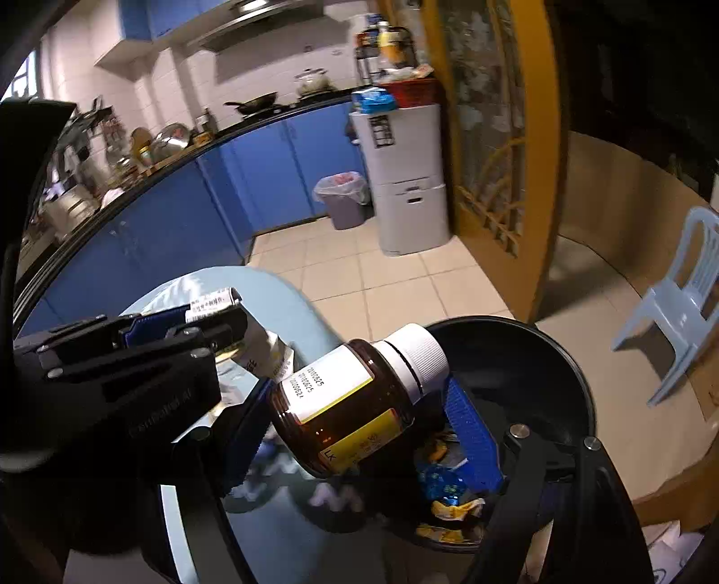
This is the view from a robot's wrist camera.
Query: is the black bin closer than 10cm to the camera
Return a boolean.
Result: False
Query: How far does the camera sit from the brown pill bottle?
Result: Approximately 8.5cm.
